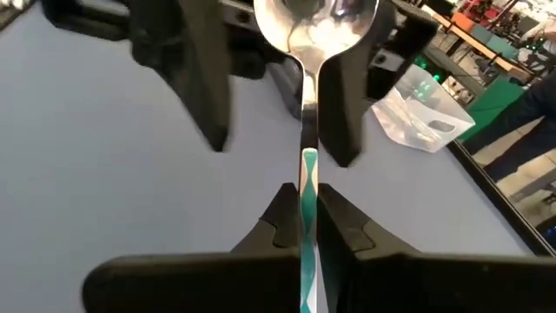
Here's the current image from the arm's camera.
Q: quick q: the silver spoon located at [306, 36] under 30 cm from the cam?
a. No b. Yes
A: b.
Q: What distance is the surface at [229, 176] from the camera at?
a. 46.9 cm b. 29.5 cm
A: b.
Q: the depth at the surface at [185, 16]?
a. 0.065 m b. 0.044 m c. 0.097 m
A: c.
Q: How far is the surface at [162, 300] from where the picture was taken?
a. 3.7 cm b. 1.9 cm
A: a.
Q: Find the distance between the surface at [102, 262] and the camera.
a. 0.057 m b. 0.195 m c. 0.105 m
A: b.
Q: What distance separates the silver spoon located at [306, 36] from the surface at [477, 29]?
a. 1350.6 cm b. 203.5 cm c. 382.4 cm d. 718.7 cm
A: c.
